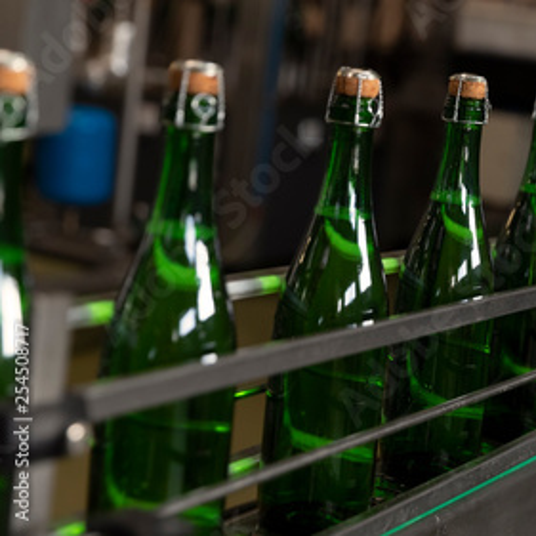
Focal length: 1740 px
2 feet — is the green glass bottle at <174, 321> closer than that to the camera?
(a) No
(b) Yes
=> (a) No
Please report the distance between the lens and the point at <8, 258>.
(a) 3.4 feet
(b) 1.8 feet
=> (a) 3.4 feet
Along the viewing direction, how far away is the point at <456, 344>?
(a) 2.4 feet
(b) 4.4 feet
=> (b) 4.4 feet
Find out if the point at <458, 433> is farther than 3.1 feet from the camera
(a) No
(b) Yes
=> (b) Yes
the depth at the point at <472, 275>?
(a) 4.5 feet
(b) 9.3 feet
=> (a) 4.5 feet
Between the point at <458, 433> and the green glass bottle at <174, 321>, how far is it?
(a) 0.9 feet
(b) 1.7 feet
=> (a) 0.9 feet
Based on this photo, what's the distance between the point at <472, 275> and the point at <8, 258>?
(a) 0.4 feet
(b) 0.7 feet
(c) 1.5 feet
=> (c) 1.5 feet
